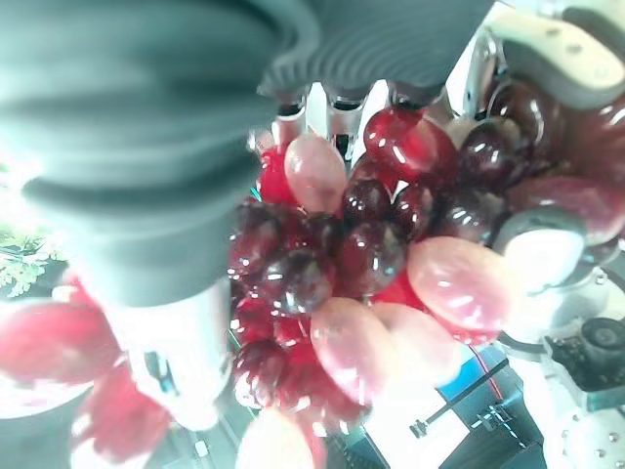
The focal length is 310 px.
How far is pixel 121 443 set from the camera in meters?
0.083

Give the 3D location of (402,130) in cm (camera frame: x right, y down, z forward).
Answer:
(3.4, -3.8, 9.9)

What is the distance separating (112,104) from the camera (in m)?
0.039

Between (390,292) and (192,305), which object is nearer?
(192,305)

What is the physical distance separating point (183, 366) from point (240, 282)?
0.123 ft

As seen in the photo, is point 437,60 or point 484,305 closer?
point 437,60

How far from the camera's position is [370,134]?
0.103 metres

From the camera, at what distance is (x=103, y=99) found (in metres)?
0.038

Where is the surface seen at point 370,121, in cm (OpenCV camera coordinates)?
(2.5, -4.3, 10.5)

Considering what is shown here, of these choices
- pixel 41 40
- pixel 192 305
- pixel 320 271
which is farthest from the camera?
pixel 320 271

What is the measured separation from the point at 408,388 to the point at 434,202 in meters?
0.058

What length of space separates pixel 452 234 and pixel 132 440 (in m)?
0.110

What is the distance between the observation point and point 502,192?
0.108 meters

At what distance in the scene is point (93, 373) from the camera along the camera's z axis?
80mm

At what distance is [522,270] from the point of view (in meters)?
0.105

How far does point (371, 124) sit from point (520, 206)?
0.188 feet

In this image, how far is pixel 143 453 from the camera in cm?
8.6

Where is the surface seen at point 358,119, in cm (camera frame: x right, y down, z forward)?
(2.5, -5.2, 12.5)

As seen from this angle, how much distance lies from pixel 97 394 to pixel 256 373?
0.045m

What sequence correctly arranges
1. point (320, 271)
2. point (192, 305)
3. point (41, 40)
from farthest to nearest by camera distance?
point (320, 271) > point (192, 305) > point (41, 40)

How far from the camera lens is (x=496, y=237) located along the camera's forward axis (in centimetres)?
10.3

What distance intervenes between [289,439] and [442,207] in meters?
0.094
